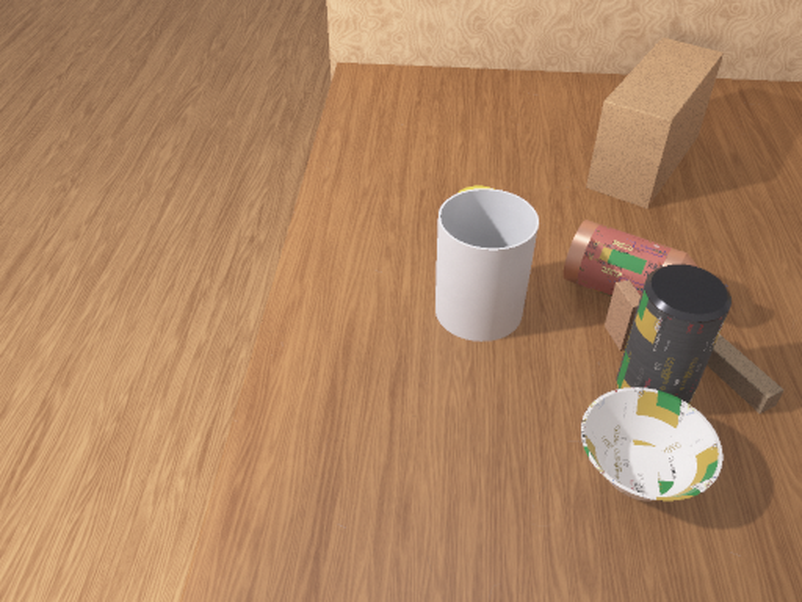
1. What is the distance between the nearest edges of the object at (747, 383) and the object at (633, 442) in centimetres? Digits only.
7.9
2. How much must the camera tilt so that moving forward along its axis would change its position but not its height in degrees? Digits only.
43
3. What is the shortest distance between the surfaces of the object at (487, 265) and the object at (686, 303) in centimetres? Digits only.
10.2
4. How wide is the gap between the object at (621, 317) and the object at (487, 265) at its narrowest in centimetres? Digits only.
7.8
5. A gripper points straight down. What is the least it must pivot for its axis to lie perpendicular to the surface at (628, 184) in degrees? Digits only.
90
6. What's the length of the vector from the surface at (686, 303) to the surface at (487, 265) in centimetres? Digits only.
16.4
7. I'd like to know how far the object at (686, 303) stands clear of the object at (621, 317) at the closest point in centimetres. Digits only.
1.6
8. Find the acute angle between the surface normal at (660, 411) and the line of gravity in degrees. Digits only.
58
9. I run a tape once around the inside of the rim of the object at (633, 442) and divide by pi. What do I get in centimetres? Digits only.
10.1
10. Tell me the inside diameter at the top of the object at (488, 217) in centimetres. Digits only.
8.5
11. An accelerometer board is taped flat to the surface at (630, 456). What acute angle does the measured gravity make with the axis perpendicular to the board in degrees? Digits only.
0
